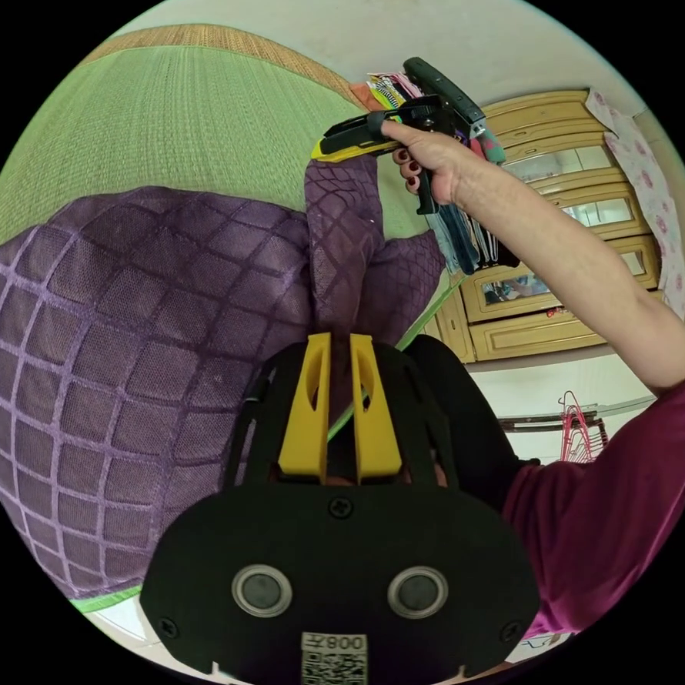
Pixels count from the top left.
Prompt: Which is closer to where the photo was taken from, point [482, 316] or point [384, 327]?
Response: point [384, 327]

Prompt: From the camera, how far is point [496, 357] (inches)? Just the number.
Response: 79

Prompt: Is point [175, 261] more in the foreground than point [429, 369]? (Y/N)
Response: Y

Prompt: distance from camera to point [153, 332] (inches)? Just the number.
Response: 5

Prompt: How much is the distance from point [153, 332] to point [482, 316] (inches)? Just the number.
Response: 93

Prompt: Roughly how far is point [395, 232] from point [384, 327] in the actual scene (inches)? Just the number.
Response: 13

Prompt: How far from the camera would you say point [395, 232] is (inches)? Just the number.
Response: 21

